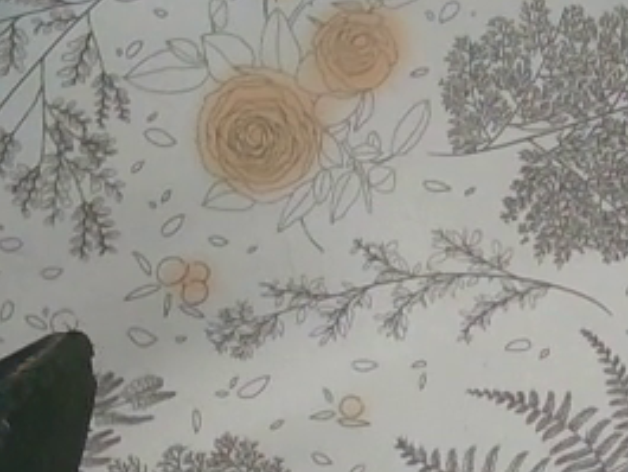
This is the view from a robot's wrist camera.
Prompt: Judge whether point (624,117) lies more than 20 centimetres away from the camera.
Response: Yes.

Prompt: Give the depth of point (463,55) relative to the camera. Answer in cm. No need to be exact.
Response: Around 30 centimetres.

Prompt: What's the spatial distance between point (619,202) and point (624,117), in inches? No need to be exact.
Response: Around 1 inch.

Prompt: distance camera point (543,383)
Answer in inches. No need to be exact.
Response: Around 12 inches.

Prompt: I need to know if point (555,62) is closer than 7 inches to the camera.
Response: No.

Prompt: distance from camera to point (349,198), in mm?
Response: Around 300 millimetres.

